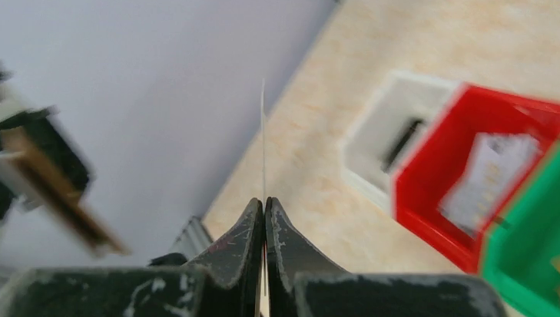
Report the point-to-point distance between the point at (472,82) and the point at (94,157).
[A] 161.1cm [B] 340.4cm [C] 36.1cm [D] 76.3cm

D

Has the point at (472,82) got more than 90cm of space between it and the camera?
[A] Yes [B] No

B

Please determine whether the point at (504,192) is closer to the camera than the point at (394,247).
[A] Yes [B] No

A

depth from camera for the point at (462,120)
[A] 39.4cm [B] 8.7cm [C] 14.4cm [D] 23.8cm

A

